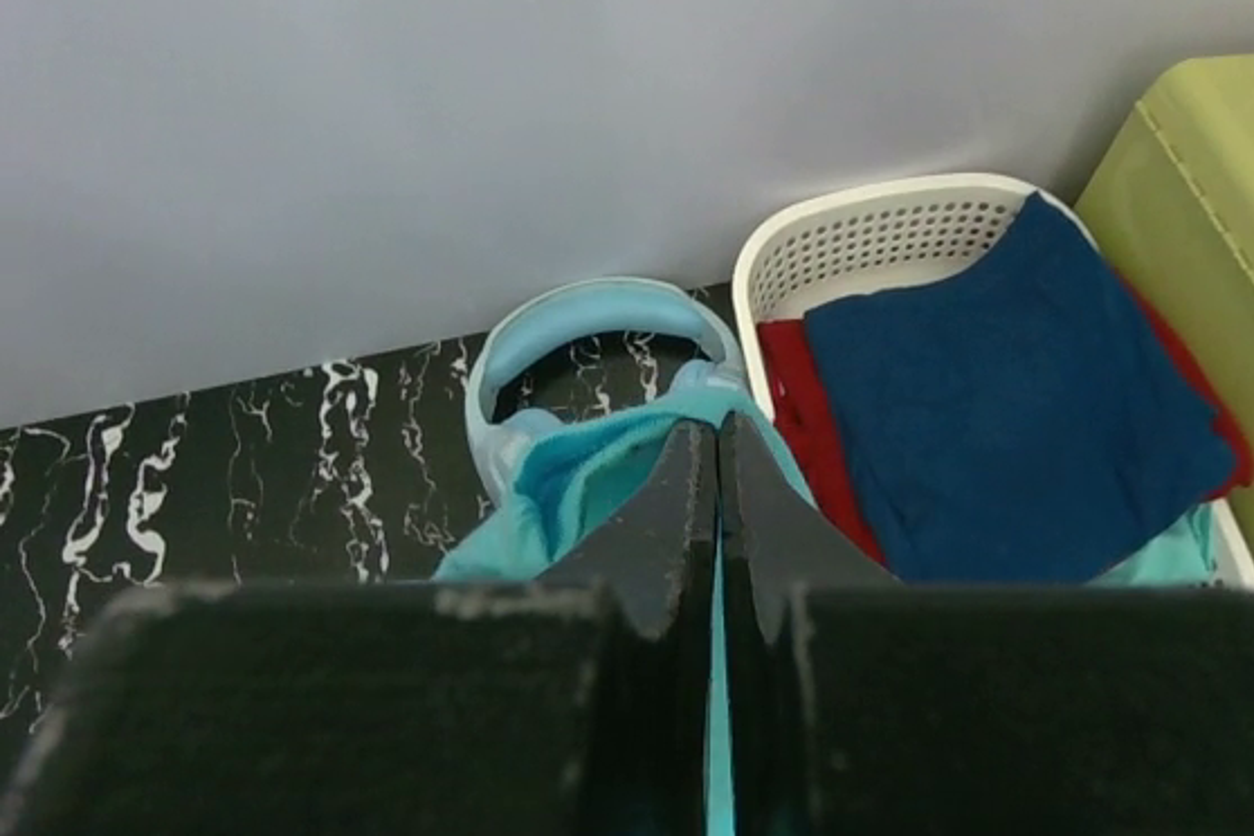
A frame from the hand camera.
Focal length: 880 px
The navy garment is approximately 19.5 cm in width.
Looking through the camera, the navy garment is about 51.4 cm away.
Between the white basket and the cloth located at x=805, y=428, the one that comes first in depth is the cloth.
